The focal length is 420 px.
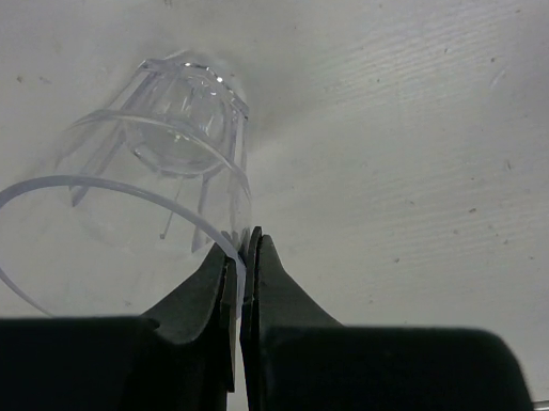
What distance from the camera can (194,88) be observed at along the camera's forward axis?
0.195 metres

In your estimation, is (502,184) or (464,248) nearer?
(502,184)

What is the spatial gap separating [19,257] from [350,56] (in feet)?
0.770

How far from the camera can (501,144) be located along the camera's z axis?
0.207m

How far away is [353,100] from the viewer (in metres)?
0.198

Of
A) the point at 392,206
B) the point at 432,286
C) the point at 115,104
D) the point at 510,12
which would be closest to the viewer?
the point at 510,12

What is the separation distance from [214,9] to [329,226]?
12.8cm

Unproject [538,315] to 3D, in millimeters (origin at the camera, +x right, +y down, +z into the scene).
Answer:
(170, 71, 270)

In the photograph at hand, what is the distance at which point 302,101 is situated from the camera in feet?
0.652

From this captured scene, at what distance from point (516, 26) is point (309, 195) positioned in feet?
0.401

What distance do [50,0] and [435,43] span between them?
0.561ft

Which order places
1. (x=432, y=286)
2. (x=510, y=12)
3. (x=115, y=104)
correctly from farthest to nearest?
(x=432, y=286)
(x=115, y=104)
(x=510, y=12)

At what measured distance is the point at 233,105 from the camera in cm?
20.0

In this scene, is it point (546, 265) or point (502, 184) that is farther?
point (546, 265)

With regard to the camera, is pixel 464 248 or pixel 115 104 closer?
pixel 115 104

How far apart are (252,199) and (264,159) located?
25mm

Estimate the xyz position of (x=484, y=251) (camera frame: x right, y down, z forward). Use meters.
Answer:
(0.122, 0.027, 0.243)

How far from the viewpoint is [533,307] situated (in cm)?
26.7

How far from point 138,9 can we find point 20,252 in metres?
0.175

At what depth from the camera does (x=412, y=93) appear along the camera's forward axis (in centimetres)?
19.5

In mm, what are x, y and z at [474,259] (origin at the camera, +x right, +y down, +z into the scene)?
(118, 32, 247)

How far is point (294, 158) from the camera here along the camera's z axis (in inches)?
8.47

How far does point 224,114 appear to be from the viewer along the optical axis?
0.660 feet
